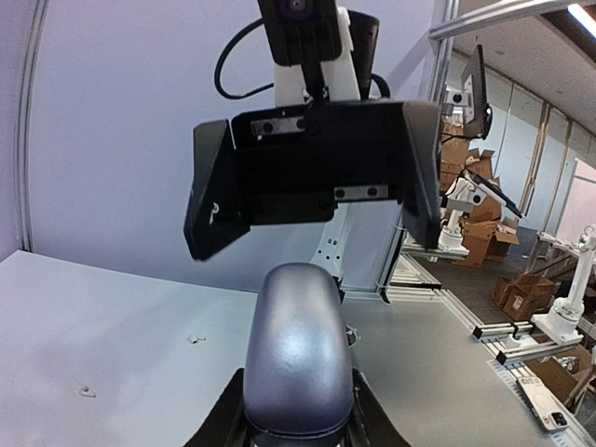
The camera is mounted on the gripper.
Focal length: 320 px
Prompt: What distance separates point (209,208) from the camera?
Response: Around 133 millimeters

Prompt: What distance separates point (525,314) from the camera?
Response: Around 2371 millimeters

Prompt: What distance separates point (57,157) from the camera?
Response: Around 634 millimeters

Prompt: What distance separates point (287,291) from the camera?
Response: Around 95 millimeters

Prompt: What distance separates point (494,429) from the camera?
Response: Around 407 millimeters

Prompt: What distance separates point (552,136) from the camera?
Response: Around 3830 millimeters

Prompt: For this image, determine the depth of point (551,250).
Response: Around 3295 millimeters

